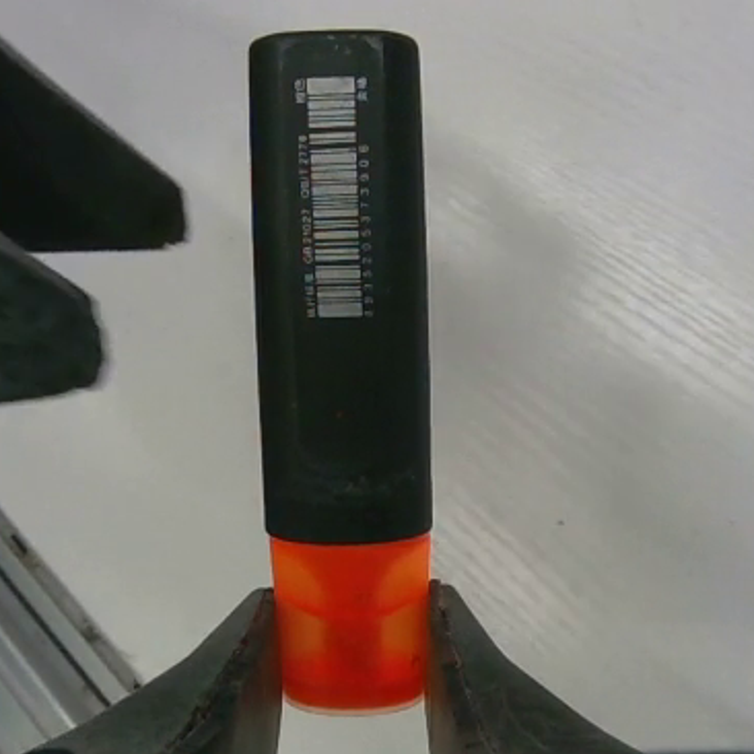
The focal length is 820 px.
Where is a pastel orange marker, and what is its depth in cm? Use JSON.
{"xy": [332, 95], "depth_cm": 11.0}
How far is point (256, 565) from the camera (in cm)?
29.7
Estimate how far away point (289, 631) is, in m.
0.134
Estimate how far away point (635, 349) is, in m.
0.233
